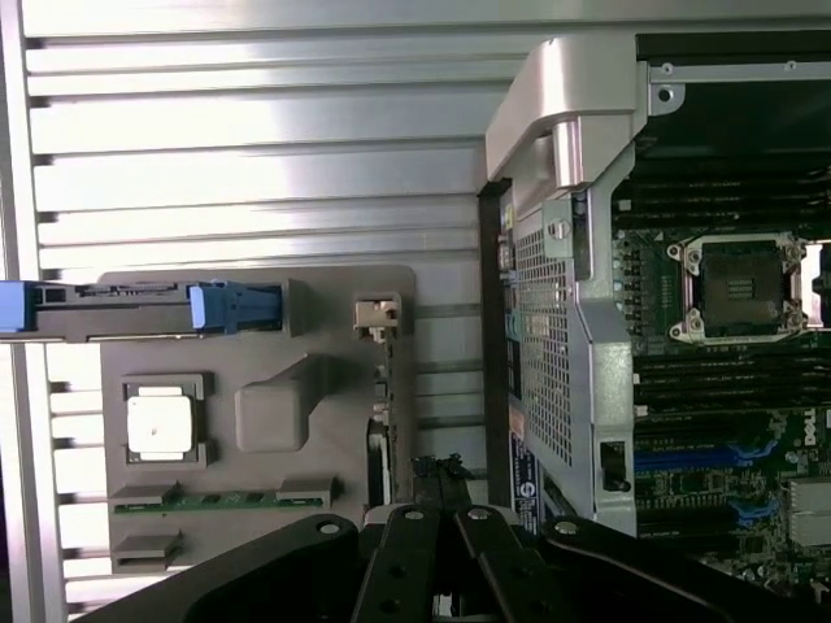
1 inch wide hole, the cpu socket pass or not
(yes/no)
no
